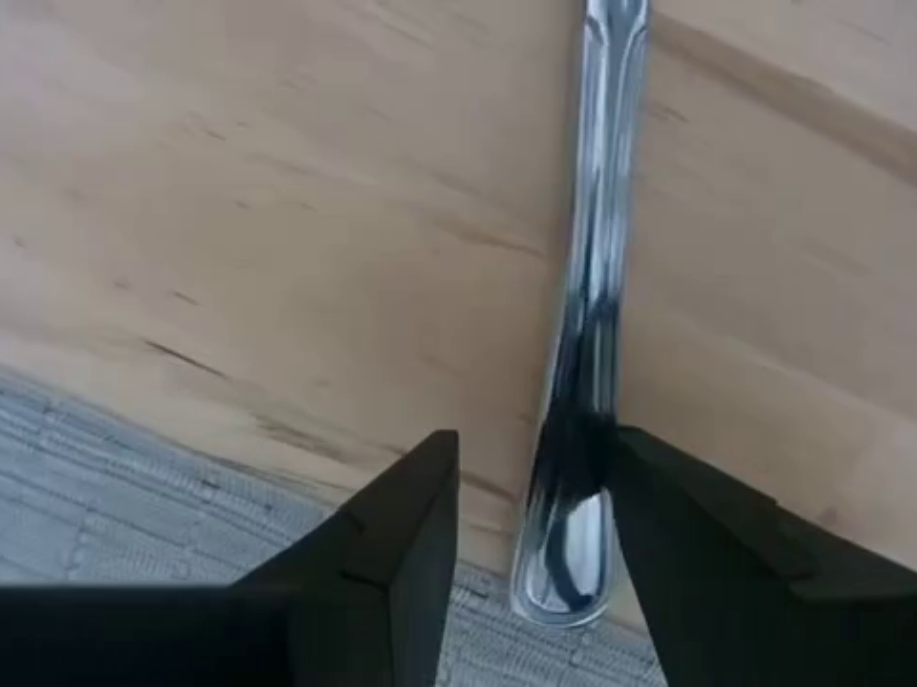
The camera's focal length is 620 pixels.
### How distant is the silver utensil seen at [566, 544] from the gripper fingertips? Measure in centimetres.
It measures 1.8 cm.

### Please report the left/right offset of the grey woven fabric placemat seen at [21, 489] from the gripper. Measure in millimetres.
About 94 mm left, I think.

